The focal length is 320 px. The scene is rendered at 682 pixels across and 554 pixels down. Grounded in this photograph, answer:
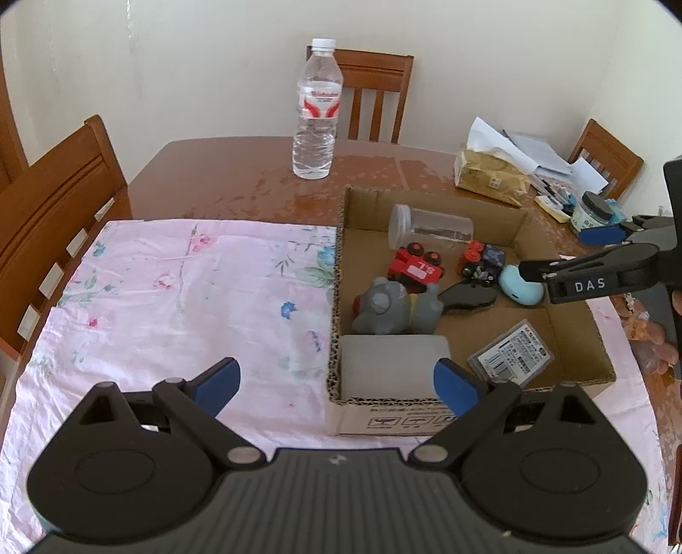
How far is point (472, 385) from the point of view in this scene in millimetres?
102

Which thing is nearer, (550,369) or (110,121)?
(550,369)

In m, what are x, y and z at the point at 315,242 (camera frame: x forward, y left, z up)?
(0.377, 0.027, 0.053)

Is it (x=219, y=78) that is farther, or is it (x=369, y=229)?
(x=219, y=78)

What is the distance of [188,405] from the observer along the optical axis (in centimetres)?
7.7

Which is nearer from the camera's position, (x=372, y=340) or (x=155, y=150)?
(x=372, y=340)

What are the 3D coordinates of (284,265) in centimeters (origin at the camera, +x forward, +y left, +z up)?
(34.7, 5.9, 2.4)

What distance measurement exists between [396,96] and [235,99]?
2.041 ft

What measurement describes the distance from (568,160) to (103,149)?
1697 millimetres

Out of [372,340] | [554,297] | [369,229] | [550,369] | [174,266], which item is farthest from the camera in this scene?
[369,229]

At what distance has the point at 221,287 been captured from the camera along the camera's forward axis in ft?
1.04

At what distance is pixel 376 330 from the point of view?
0.24m

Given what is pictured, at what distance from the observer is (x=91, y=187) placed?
0.40 metres

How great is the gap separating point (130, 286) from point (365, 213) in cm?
28.7

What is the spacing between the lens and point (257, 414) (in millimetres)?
236

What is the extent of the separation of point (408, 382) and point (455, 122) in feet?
4.20

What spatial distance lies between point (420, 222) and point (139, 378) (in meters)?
0.32

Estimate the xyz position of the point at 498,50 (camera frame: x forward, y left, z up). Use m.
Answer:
(0.875, -0.633, 0.931)

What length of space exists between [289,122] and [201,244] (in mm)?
996

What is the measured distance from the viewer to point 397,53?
93.2 cm

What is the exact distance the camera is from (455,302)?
0.29 meters

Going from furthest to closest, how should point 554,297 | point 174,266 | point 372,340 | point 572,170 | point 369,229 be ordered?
point 572,170 > point 369,229 > point 174,266 > point 372,340 > point 554,297

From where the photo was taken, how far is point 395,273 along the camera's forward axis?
0.31m
